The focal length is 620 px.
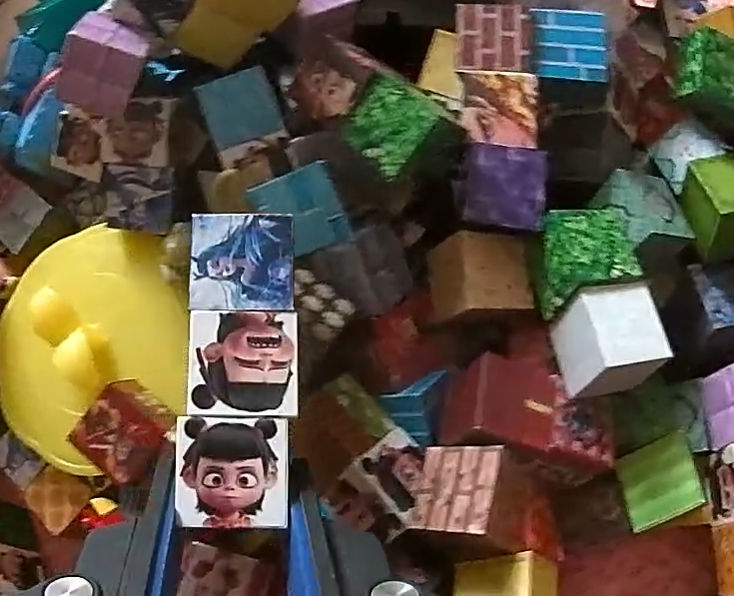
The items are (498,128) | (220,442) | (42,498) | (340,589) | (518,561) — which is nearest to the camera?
(340,589)

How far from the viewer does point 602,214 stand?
5.96 inches

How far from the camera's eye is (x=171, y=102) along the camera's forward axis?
163mm

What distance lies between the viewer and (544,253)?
15.3 centimetres

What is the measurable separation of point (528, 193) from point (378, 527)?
3.50 inches

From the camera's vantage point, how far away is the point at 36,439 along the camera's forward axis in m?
0.169

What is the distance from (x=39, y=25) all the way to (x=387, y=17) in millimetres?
128

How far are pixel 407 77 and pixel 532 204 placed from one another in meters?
0.066

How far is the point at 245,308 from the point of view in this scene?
0.375 ft

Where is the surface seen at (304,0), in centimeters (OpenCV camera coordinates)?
(-1.5, -8.7, 16.6)

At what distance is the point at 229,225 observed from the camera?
0.119 m

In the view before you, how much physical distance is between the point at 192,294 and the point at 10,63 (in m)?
0.147

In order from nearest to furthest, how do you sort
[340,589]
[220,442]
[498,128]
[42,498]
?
[340,589], [220,442], [498,128], [42,498]

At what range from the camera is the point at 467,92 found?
156mm

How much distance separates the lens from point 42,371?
173 mm

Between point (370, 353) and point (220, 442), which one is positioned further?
point (370, 353)

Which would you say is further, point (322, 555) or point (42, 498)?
point (42, 498)

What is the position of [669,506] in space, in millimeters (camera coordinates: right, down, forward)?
(79, 50, 137)

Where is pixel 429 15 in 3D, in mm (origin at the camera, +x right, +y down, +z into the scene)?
(23, -89, 182)

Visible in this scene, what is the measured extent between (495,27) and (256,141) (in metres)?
0.075

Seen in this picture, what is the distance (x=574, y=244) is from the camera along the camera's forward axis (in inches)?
5.66

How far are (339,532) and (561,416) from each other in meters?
0.069

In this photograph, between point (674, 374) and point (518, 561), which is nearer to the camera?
point (518, 561)
